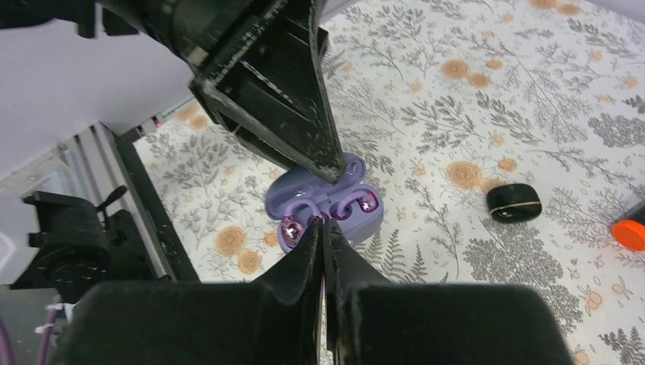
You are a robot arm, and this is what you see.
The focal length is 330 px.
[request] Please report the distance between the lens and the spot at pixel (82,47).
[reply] 48.9 centimeters
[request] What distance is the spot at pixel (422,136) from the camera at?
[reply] 44.3 centimeters
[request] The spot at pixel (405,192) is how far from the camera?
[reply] 40.8 centimeters
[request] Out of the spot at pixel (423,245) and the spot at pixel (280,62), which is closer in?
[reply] The spot at pixel (280,62)
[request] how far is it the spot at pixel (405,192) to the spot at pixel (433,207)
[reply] 3.9 centimeters
